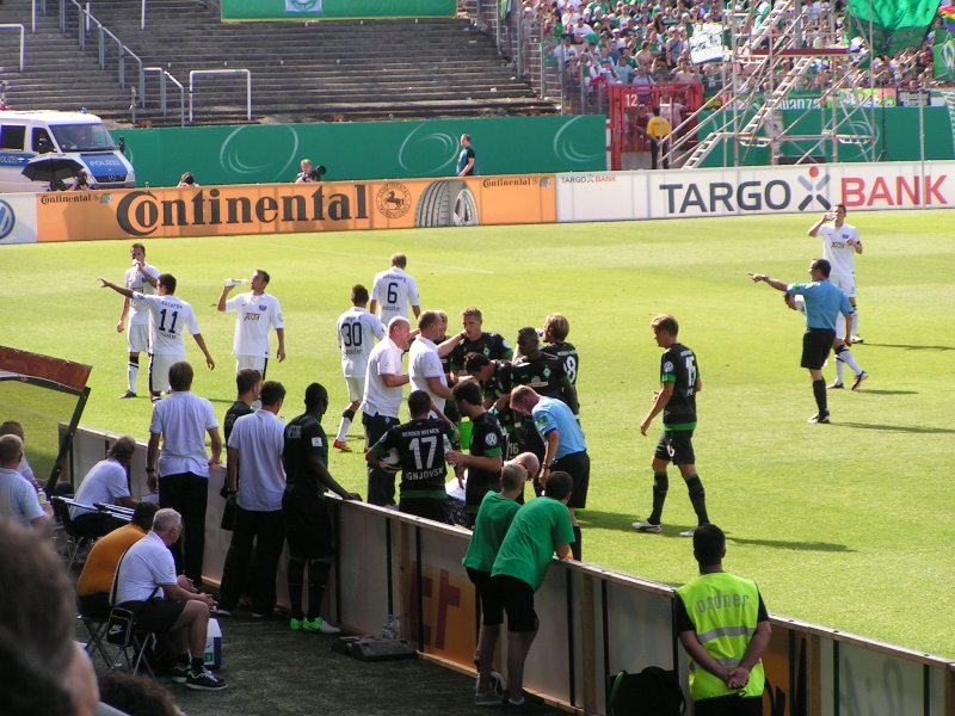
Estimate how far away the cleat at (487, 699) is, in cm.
3514.5
